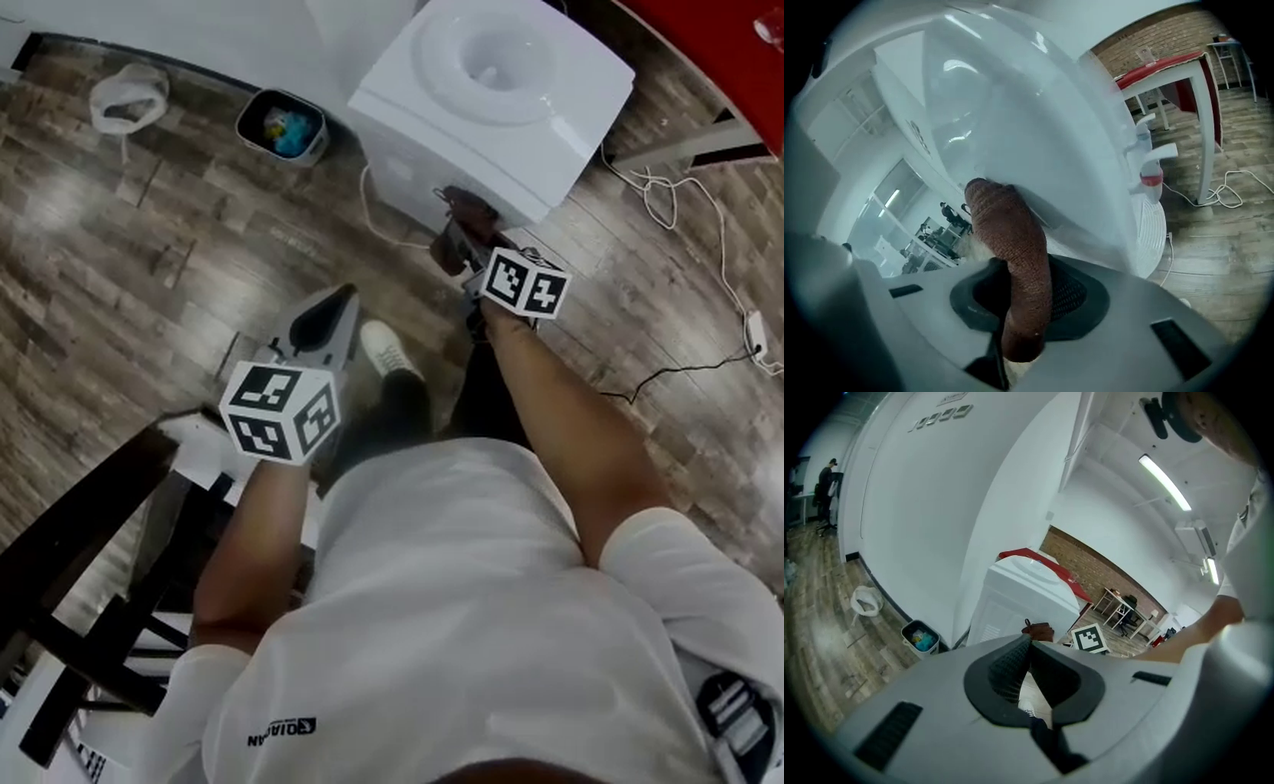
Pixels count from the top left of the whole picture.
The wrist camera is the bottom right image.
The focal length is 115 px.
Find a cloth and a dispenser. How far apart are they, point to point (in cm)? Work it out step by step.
Cloth: pixel (1041, 631), depth ≈ 30.9 cm
Dispenser: pixel (1014, 595), depth ≈ 29.3 cm
Offset in the image plane ≈ 12.7 cm
Depth offset = 30.9 - 29.3 = 1.6 cm
Distance = √(offset in the image plane² + depth offset²) = √(12.7² + 1.6²) = 12.8 cm
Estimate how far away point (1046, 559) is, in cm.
165.5
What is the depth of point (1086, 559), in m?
2.70
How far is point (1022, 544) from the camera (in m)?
1.43
